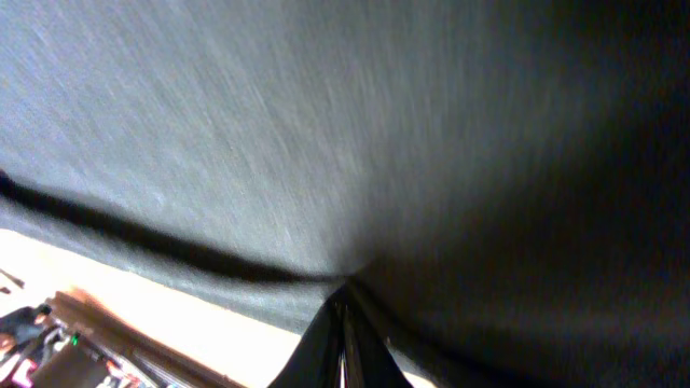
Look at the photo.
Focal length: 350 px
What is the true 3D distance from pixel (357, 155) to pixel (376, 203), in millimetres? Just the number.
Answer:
12
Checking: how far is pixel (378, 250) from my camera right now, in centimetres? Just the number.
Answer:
8.4
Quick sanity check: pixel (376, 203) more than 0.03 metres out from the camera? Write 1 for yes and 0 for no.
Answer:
1
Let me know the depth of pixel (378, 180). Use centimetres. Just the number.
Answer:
7.0
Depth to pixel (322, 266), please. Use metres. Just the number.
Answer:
0.100
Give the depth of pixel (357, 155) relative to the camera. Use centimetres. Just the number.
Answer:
6.9
